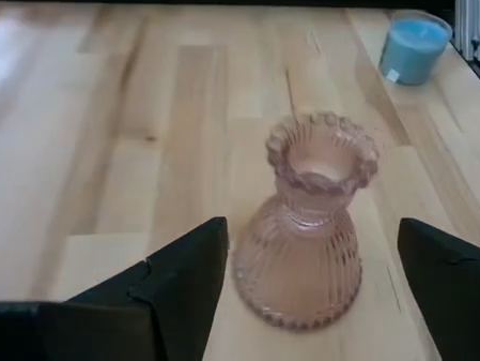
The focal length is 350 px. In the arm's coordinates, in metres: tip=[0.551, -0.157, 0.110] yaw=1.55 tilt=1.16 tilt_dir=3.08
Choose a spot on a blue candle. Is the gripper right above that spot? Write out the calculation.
Blue candle: at (419, 34)
Where the gripper would land: (290, 326)
Error right in the picture ≈ 0.104 m
Error up in the picture ≈ 0.220 m
Picture right, in the arm's axes = (cos(yaw), sin(yaw)) = (cos(1.55), sin(1.55)) = (0.021, 1.000)
Picture up, in the arm's axes = (-sin(yaw), cos(yaw)) = (-1.000, 0.021)
Move = error right × picture right + error up × picture up = 0.104 × (0.021, 1.000) + 0.220 × (-1.000, 0.021) = (-0.218, 0.109) m
Goal = tip + move = (0.551, -0.157) + (-0.218, 0.109) = (0.333, -0.048) m
Length of the move = √((-0.218)² + 0.109²) = 0.244 m
Lined up (within 0.02 m)? 0.244 ≥ 0.02, so no
